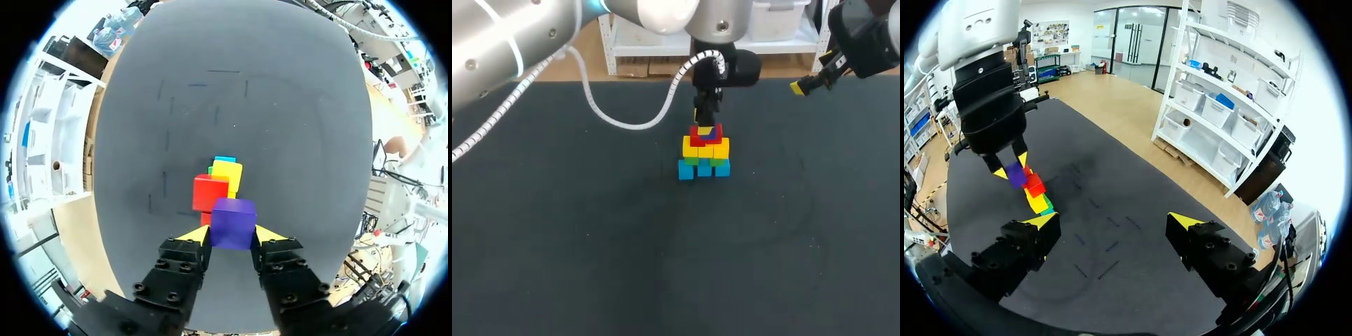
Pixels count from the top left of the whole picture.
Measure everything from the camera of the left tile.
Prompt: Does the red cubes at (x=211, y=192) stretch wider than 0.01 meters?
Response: yes

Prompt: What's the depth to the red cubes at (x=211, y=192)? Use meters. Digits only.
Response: 0.125

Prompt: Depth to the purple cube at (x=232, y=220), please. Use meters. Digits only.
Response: 0.096

